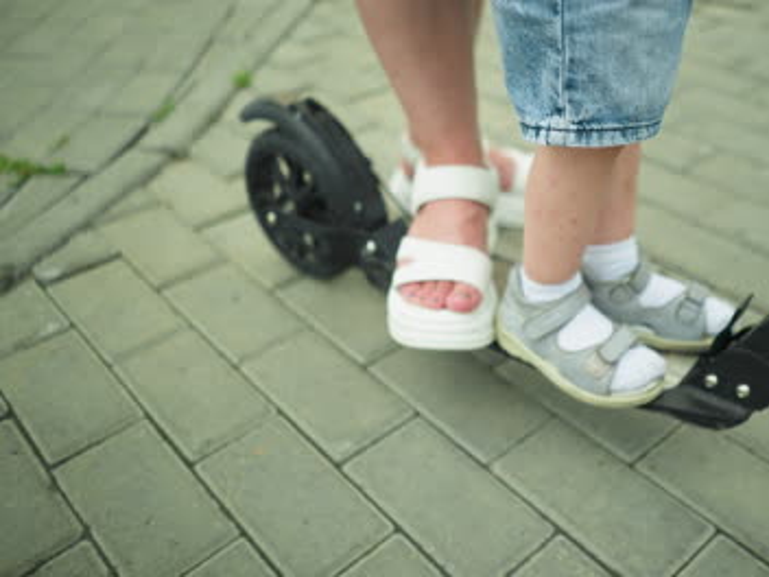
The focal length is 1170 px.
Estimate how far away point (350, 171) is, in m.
1.216
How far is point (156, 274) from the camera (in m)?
1.326
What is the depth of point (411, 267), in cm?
112.9
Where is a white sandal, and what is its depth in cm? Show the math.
Pixel: (444, 267)
Endpoints: (435, 348), (455, 167)
Size in pixels = √((455 - 435)² + (348 - 167)²) = 182 px
Physical size ≈ 17.5 cm
Depth = focal length × physical size / size in pixels = 1170 × 17.5 / 182 = 112.5 cm
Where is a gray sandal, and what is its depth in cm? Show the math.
Pixel: (562, 363)
Endpoints: (501, 300), (649, 401)
Size in pixels = √((649 - 501)² + (401 - 300)²) = 179 px
Physical size ≈ 16.5 cm
Depth = focal length × physical size / size in pixels = 1170 × 16.5 / 179 = 107.8 cm
